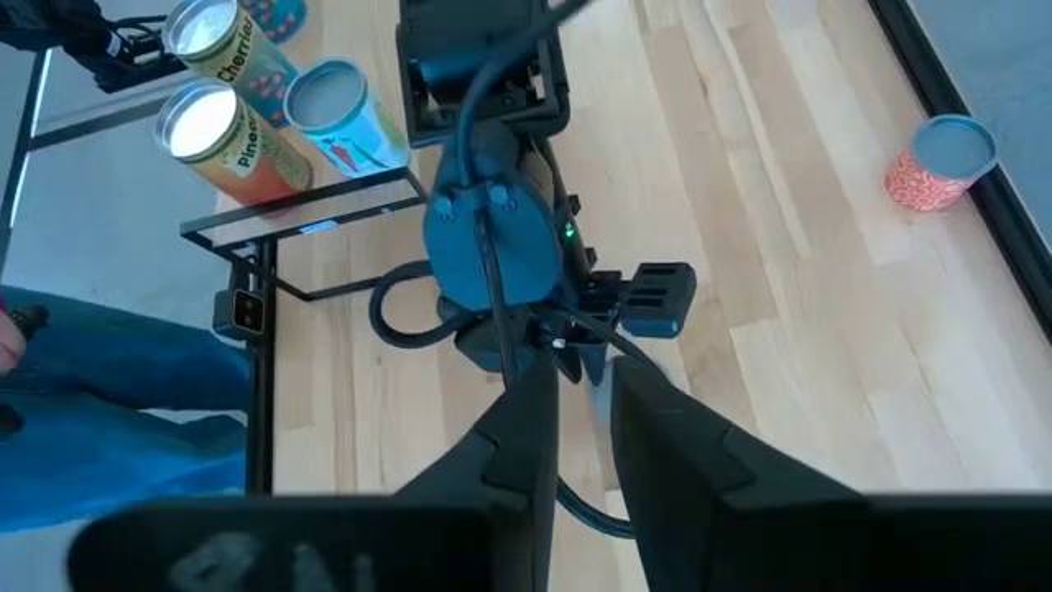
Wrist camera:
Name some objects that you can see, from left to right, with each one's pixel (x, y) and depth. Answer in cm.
1. orange tin can: [206, 127]; 37.6 cm
2. blue tin can: [214, 38]; 40.9 cm
3. black metal frame: [258, 433]; 55.8 cm
4. blue tin can: [332, 102]; 39.1 cm
5. red patterned can: [947, 153]; 44.8 cm
6. black metal frame: [1016, 235]; 45.3 cm

